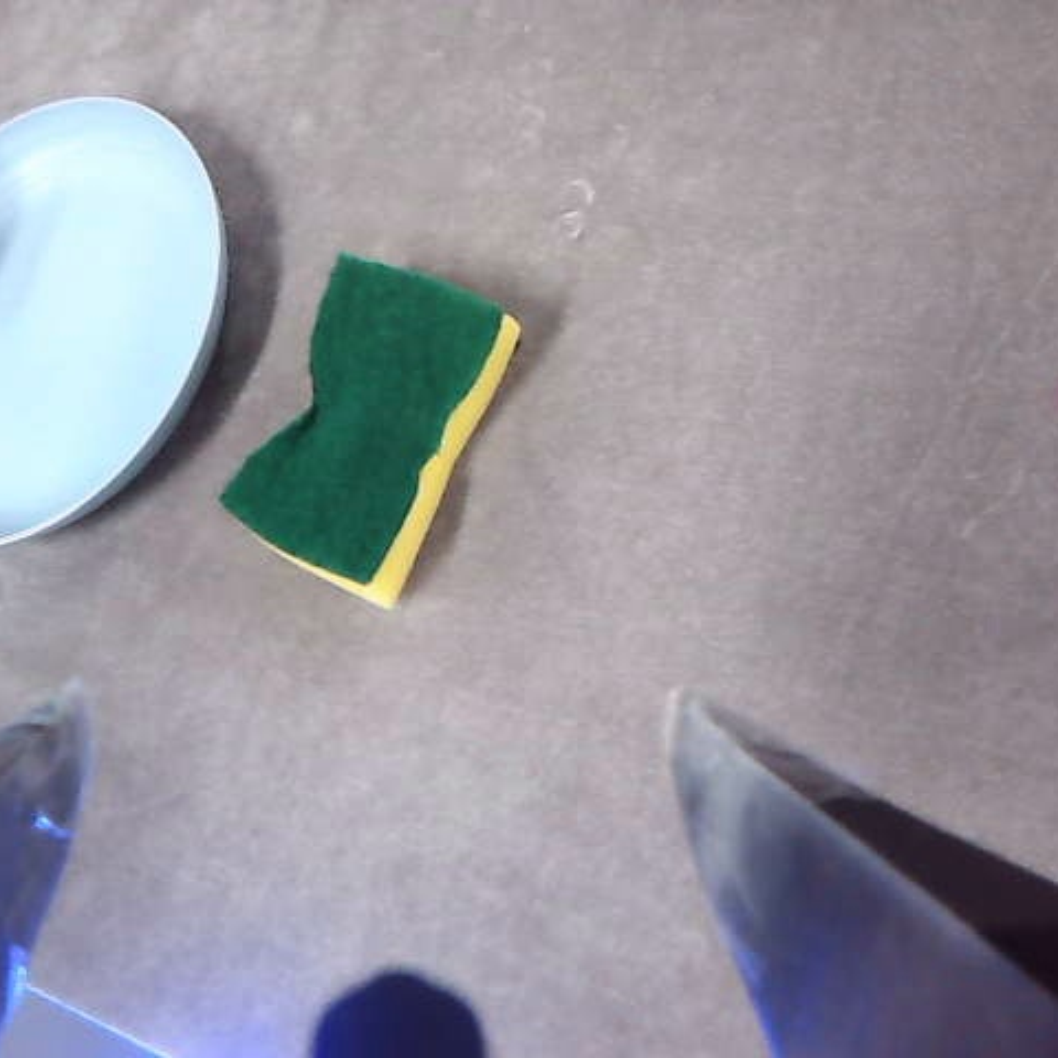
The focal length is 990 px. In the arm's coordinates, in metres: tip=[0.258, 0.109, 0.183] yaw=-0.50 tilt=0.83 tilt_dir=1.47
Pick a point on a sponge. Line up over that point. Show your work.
Sponge: pixel (338, 494)
Where the gripper would land: (616, 830)
Offset right in the picture: about -0.071 m
Offset up in the picture: about 0.099 m
Picture right, in the arm's axes = (cos(yaw), sin(yaw)) = (cos(-0.50), sin(-0.50)) = (0.878, -0.479)
Picture up, in the arm's axes = (-sin(yaw), cos(yaw)) = (0.479, 0.878)
Move = offset right * picture right + offset up * picture up = -0.071 * (0.878, -0.479) + 0.099 * (0.479, 0.878) = (-0.015, 0.121) m
New position = tip + move = (0.258, 0.109) + (-0.015, 0.121) = (0.243, 0.230) m
Distance to move = sqrt((-0.015)^2 + 0.121^2) = 0.122 m
Lined up to begin with (within 0.02 m)? 0.122 >= 0.02, so no
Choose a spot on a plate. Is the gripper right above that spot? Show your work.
Plate: pixel (5, 402)
Where the gripper would land: (616, 830)
Offset right in the picture: about -0.246 m
Offset up in the picture: about 0.183 m
Picture right, in the arm's axes = (cos(yaw), sin(yaw)) = (cos(-0.50), sin(-0.50)) = (0.878, -0.479)
Picture up, in the arm's axes = (-sin(yaw), cos(yaw)) = (0.479, 0.878)
Move = offset right * picture right + offset up * picture up = -0.246 * (0.878, -0.479) + 0.183 * (0.479, 0.878) = (-0.128, 0.279) m
New position = tip + move = (0.258, 0.109) + (-0.128, 0.279) = (0.130, 0.388) m
Distance to move = sqrt((-0.128)^2 + 0.279^2) = 0.307 m
Lined up (within 0.02 m)? 0.307 >= 0.02, so no
